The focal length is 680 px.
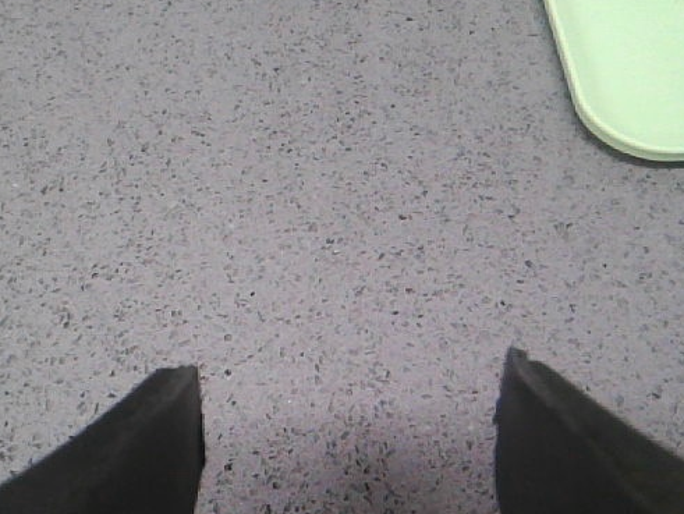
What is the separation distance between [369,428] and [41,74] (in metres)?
0.224

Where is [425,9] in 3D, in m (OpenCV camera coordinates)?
(0.042, -0.124, 0.342)

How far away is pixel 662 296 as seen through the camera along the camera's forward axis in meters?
0.260

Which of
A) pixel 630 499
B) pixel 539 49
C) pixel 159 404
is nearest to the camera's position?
pixel 630 499

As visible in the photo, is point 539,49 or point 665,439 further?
point 539,49

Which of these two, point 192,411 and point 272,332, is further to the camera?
point 272,332

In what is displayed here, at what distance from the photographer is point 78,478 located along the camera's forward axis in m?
0.078

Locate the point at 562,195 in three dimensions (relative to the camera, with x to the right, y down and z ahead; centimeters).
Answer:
(9.1, -2.5, 28.3)

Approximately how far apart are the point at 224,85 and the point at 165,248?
90 millimetres

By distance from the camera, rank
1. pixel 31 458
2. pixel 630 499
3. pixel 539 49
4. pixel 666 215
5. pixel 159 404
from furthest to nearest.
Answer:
pixel 539 49 → pixel 666 215 → pixel 31 458 → pixel 159 404 → pixel 630 499

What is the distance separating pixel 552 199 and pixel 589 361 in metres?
0.071

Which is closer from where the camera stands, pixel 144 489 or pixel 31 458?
pixel 144 489

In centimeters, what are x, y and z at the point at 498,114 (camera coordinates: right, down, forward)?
(7.0, -6.4, 30.6)

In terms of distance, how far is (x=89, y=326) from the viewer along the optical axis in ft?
0.834

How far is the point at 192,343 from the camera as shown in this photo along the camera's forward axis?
0.821 feet

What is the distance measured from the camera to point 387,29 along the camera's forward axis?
334mm

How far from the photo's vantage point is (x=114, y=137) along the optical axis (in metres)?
0.300

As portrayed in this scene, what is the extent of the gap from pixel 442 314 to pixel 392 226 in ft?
0.140

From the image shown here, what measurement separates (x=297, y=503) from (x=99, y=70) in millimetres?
218

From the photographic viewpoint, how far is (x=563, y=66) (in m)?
0.310

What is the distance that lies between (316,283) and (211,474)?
78mm

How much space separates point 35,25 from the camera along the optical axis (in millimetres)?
337

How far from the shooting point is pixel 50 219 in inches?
10.97
